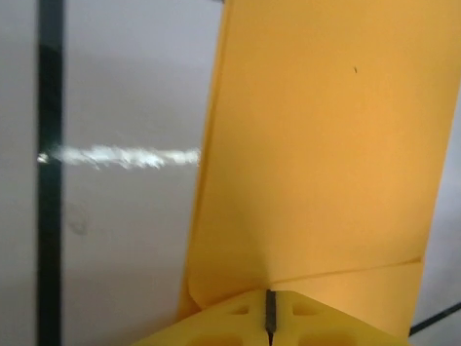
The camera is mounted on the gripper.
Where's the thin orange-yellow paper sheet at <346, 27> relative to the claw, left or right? The thin orange-yellow paper sheet at <346, 27>? right.
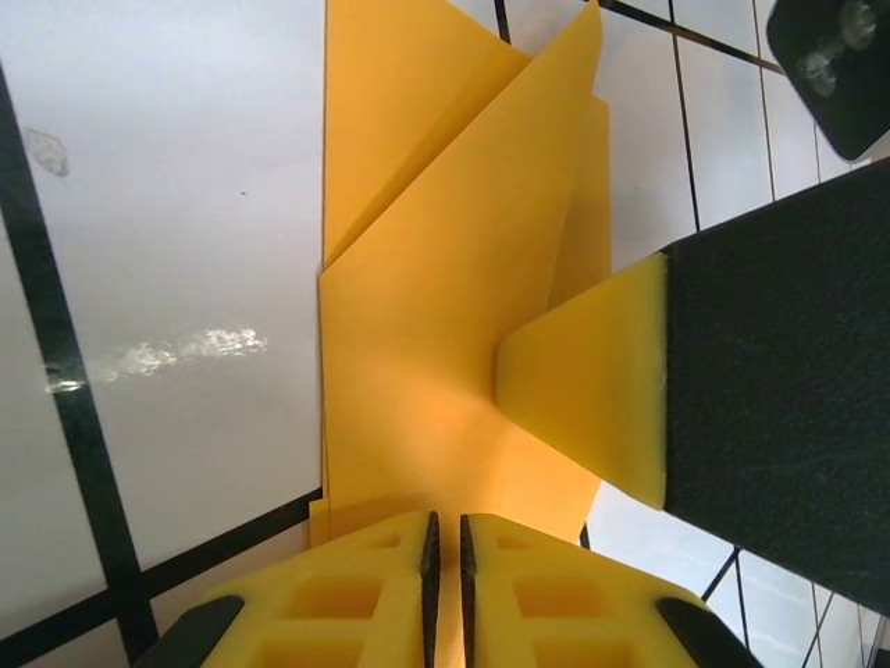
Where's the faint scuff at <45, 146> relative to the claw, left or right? The faint scuff at <45, 146>? left.
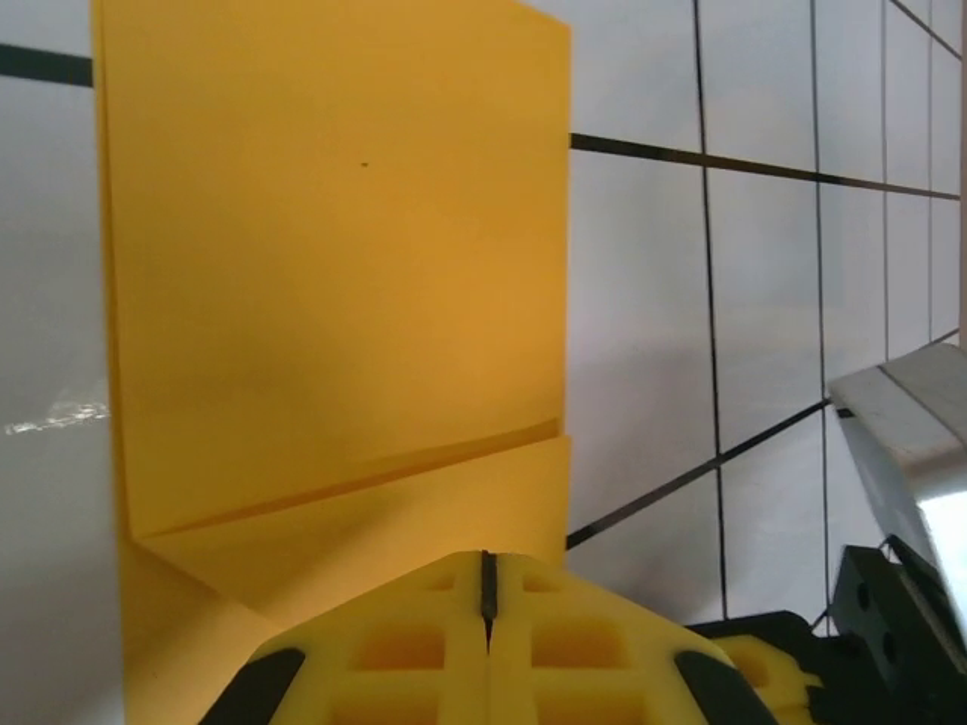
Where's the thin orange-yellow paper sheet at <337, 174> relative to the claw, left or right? The thin orange-yellow paper sheet at <337, 174>? left.
